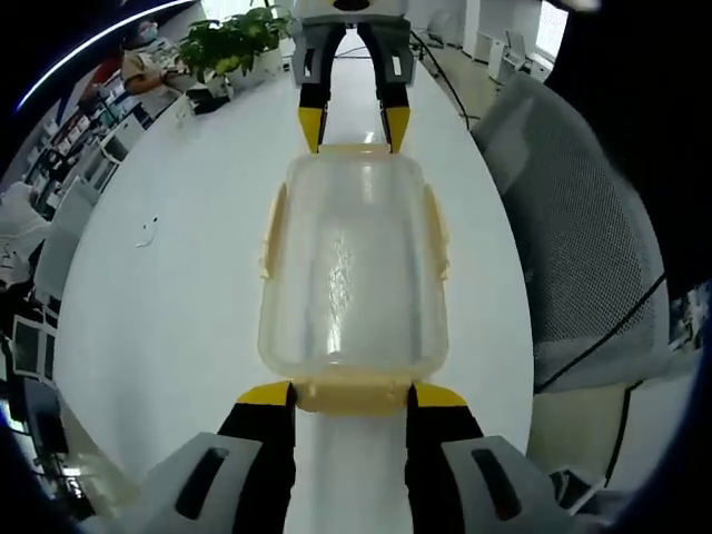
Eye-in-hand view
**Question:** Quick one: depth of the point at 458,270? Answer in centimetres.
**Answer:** approximately 23.9 cm

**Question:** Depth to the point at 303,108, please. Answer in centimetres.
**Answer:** approximately 15.3 cm

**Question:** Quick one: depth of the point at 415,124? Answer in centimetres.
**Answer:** approximately 35.2 cm

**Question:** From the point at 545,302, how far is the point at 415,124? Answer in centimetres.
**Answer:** approximately 35.7 cm

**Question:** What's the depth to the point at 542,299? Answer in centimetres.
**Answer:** approximately 22.0 cm

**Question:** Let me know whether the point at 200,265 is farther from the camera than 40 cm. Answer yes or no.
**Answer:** no

